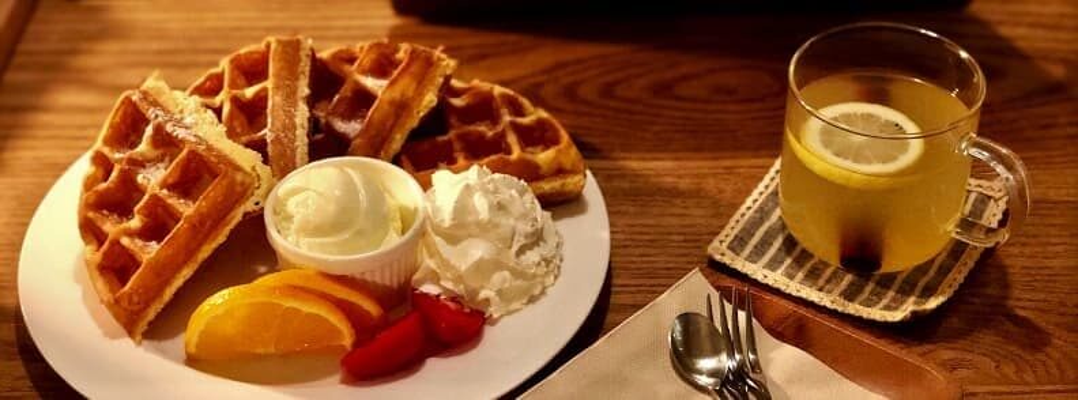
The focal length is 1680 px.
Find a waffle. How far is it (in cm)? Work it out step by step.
Position in the image: (159, 200)
Opposite edges: (121, 325), (192, 100)
Span in pixels = sqrt((192 - 121)**2 + (325 - 100)**2) = 236 px
Real span ~ 10.5 cm
Depth = focal length * real span / span in pixels = 1680 * 10.5 / 236 = 74.7 cm
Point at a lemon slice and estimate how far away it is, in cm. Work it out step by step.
Position in the image: (862, 144)
Opposite edges: (805, 131), (923, 147)
Span in pixels = sqrt((923 - 805)**2 + (147 - 131)**2) = 119 px
Real span ~ 5.1 cm
Depth = focal length * real span / span in pixels = 1680 * 5.1 / 119 = 72.0 cm
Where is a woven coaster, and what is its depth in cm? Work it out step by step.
Position in the image: (836, 283)
Opposite edges: (708, 251), (972, 267)
Span in pixels = sqrt((972 - 708)**2 + (267 - 251)**2) = 264 px
Real span ~ 11.9 cm
Depth = focal length * real span / span in pixels = 1680 * 11.9 / 264 = 75.7 cm
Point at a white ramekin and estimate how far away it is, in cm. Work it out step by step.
Position in the image: (370, 263)
Opposite edges: (268, 237), (425, 226)
Span in pixels = sqrt((425 - 268)**2 + (237 - 226)**2) = 157 px
Real span ~ 6.8 cm
Depth = focal length * real span / span in pixels = 1680 * 6.8 / 157 = 72.8 cm
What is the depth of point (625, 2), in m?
0.95
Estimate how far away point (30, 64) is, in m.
0.92
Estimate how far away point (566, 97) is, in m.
0.89
